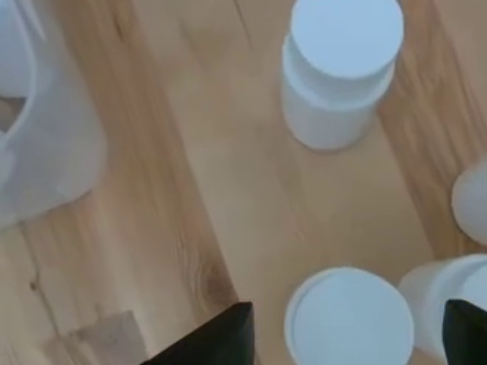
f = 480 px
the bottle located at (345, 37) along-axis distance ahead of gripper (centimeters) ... 6
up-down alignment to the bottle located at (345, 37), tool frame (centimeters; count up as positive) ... 6
